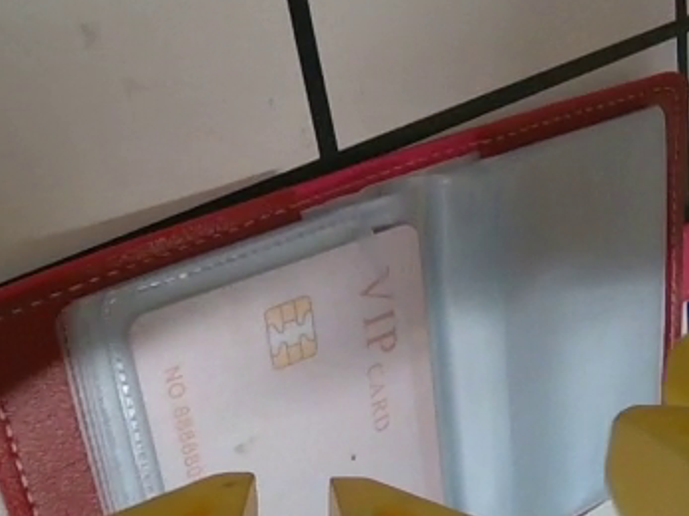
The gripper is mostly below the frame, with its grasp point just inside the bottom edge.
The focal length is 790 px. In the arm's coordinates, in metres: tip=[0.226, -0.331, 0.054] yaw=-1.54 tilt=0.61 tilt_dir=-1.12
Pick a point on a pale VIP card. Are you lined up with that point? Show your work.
Pale VIP card: pixel (286, 360)
Where the gripper would land if lowered vertically: (174, 405)
Offset right in the image ≈ 0.021 m
Offset up in the image ≈ 0.002 m
Image right, in the arm's axes = (cos(yaw), sin(yaw)) = (cos(-1.54), sin(-1.54)) = (0.031, -1.000)
Image up, in the arm's axes = (-sin(yaw), cos(yaw)) = (1.000, 0.031)
Move = offset right × image right + offset up × image up = 0.021 × (0.031, -1.000) + 0.002 × (1.000, 0.031) = (0.003, -0.021) m
Goal = tip + move = (0.226, -0.331) + (0.003, -0.021) = (0.229, -0.352) m
Length of the move = √(0.003² + (-0.021)²) = 0.021 m
Lined up (within 0.02 m)? 0.021 ≥ 0.02, so no
